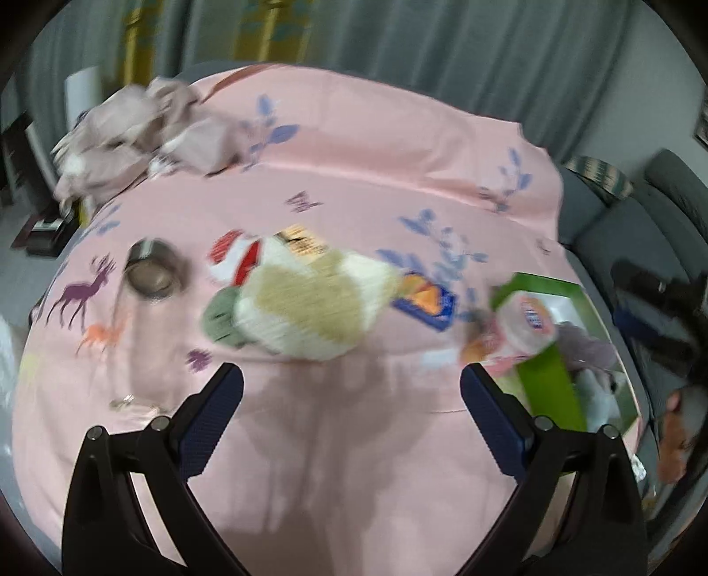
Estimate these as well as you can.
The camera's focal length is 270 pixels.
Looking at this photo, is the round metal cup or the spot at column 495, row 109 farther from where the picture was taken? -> the spot at column 495, row 109
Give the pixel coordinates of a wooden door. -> no wooden door in view
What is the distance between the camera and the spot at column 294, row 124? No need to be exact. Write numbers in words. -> forty-five centimetres
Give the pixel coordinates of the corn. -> no corn visible
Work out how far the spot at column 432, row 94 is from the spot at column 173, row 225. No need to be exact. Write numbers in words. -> ninety-eight centimetres
